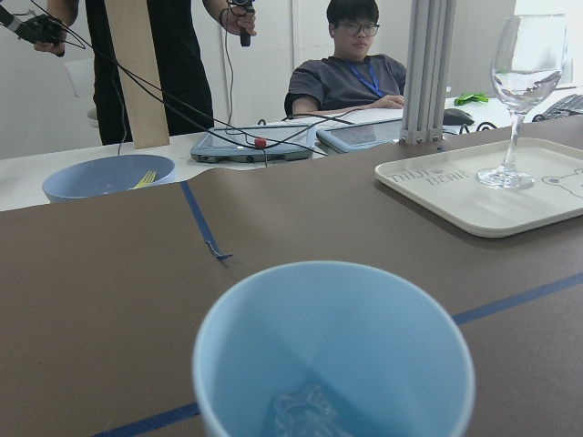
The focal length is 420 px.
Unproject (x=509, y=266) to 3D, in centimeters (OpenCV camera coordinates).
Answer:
(19.3, 4.0, 37.6)

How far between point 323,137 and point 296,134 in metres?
0.069

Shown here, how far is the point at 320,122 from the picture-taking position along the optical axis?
116.9cm

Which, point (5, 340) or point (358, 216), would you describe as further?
point (358, 216)

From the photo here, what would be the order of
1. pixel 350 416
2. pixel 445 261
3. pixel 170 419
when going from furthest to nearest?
pixel 445 261
pixel 170 419
pixel 350 416

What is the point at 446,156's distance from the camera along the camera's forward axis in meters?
0.621

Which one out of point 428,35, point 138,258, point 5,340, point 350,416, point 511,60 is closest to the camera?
point 350,416

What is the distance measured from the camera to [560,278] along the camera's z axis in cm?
35.8

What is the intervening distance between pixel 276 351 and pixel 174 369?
0.128m

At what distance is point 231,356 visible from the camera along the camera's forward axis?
0.566 feet

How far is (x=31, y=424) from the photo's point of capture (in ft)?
0.822

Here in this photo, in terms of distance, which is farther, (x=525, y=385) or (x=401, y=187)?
(x=401, y=187)

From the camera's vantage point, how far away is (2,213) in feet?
1.752

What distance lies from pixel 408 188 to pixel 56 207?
453mm

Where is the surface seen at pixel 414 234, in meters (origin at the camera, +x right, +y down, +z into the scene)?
(0.127, 0.014, 0.438)

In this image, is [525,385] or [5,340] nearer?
[525,385]

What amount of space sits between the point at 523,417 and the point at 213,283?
249 mm

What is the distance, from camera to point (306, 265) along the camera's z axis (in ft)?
0.621

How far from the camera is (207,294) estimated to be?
0.360m

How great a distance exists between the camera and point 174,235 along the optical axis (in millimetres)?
460

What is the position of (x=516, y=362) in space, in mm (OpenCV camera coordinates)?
(146, 92, 275)

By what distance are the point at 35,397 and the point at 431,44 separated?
0.638 m
